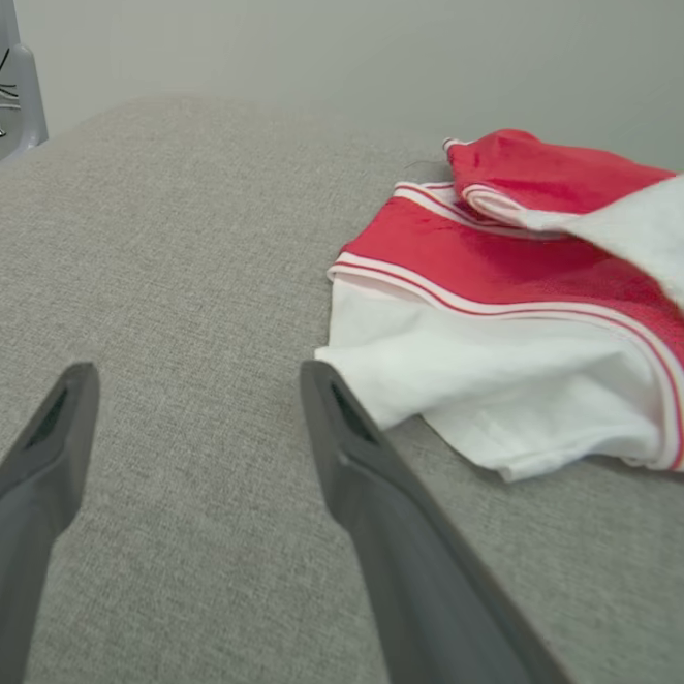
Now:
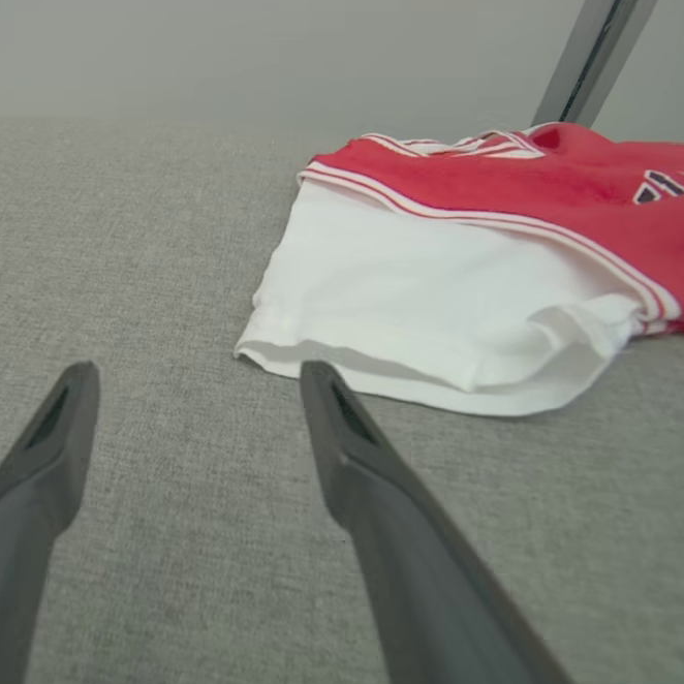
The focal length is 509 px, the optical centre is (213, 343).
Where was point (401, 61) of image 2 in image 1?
[570, 100]
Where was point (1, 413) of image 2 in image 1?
[258, 315]
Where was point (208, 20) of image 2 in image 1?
[388, 36]
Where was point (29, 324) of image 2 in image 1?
[271, 259]
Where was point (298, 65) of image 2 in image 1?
[465, 89]
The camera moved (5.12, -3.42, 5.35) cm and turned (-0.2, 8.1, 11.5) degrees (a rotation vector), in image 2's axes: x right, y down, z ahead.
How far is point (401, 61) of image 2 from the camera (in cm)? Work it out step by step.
In image 1: (570, 100)
Lens distortion: too large to triangulate
Depth by eye ≈ 55.1 cm
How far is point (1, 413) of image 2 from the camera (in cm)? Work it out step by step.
In image 1: (258, 315)
Lens distortion: small
With the camera's turn undone = (258, 315) rotated by (0.2, -8.1, -11.5) degrees = (180, 312)
Shift in x = 180 - 1 = 179 px
Pixels from centre = 180 - 213 = -33 px
Depth = (focal length * move right - pixels from centre * move ahead) / shift = (509 * 5.12 - (-33) * 5.35) / 179 = (2606.08 - (-176.55)) / 179 = 2782.63 / 179 = 15.5 cm
